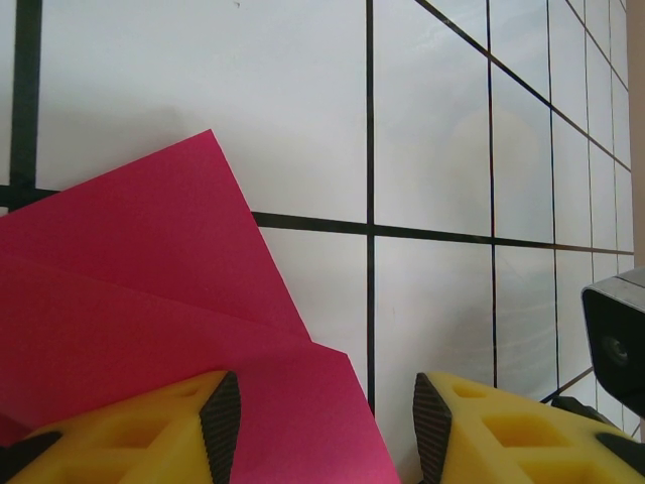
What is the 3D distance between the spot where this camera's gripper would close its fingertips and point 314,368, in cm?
1.2

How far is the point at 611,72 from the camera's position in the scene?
42.6 cm

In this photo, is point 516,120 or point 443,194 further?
point 516,120

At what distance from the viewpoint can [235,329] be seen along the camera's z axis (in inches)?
3.58

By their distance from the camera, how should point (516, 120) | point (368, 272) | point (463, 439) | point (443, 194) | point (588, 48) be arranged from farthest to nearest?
point (588, 48) > point (516, 120) > point (443, 194) > point (368, 272) > point (463, 439)

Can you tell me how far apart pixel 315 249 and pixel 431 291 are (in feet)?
0.22

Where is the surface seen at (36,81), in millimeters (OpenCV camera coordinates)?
(-54, -31, 75)

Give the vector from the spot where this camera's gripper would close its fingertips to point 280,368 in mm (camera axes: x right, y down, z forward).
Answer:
(-11, -3, 5)

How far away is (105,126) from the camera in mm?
83

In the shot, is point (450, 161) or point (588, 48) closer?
point (450, 161)

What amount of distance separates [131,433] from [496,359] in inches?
7.39

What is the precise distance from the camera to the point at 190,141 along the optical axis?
0.291 ft

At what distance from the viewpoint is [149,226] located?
3.25 inches

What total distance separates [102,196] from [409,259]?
0.11 m

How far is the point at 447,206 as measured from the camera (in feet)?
0.59

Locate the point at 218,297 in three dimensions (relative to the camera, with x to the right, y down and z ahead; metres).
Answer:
(-0.024, 0.012, 0.092)

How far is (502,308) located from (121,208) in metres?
0.20

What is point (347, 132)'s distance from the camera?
134mm

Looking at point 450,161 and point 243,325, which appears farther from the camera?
point 450,161

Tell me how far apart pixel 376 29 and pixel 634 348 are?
0.449 feet

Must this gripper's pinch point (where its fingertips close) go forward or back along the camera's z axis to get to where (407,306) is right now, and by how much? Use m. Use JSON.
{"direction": "forward", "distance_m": 0.061}

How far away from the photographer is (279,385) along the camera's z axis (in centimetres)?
9.9

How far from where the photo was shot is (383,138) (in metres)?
0.15

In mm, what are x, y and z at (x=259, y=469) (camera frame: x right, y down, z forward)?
(-15, 55, 96)

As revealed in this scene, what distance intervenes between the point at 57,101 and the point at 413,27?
14.0 centimetres

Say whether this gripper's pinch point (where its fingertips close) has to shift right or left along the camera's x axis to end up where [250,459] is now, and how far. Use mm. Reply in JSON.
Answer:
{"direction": "left", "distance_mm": 18}

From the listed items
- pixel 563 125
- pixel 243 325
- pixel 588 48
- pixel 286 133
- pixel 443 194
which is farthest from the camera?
pixel 588 48
